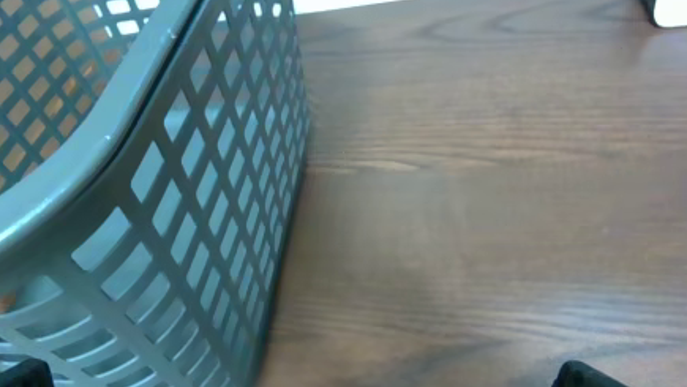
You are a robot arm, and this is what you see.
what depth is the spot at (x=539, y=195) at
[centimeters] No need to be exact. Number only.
46

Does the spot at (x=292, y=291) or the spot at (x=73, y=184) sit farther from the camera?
spot at (x=292, y=291)

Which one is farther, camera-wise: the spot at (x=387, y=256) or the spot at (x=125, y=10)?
spot at (x=125, y=10)

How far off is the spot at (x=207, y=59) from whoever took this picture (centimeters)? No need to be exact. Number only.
26

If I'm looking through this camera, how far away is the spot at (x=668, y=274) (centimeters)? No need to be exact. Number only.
39

